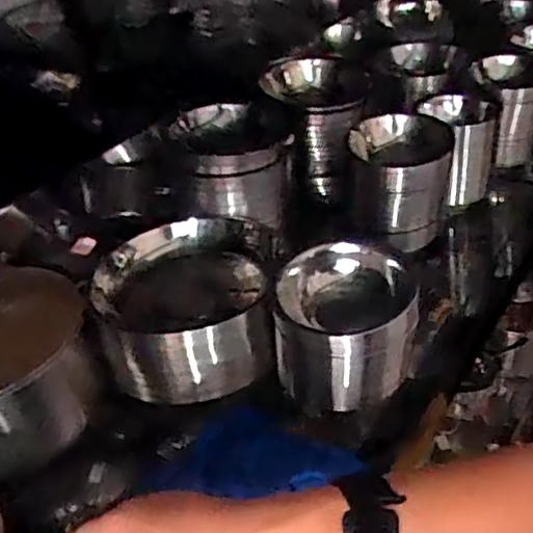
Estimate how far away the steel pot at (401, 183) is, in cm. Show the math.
Edges: (401, 112), (402, 252)
Real span: about 17.6 cm
Apparent span = sqrt((402 - 401)^2 + (252 - 112)^2) = 140 px
Focal length: about 630 px
Depth = focal length * real span / apparent span = 630 * 17.6 / 140 = 79.2 cm
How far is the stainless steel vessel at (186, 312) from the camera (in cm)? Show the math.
Edges: (90, 304), (270, 304)
Real span: about 19.5 cm
Apparent span = 270 - 90 = 180 px
Depth = focal length * real span / apparent span = 630 * 19.5 / 180 = 68.2 cm
